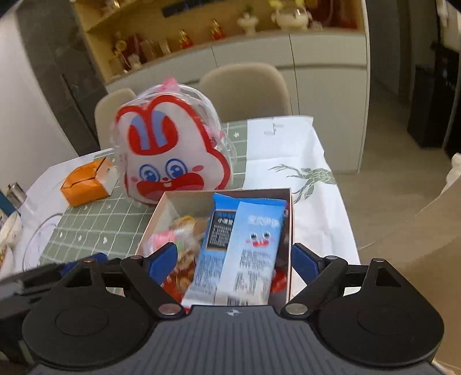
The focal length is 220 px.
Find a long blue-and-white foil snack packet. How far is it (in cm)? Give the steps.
Position in the image: (237, 255)
Edges: (201, 247), (275, 261)
Apparent span = sqrt((275 - 201)^2 + (261 - 247)^2) = 75 px
Physical span: about 7.9 cm
Distance = focal length * physical span / apparent span = 220 * 7.9 / 75 = 23.2 cm
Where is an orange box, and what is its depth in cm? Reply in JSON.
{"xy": [92, 181], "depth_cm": 44.6}
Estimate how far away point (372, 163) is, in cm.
139.3
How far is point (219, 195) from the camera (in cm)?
27.1
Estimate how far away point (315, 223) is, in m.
0.285
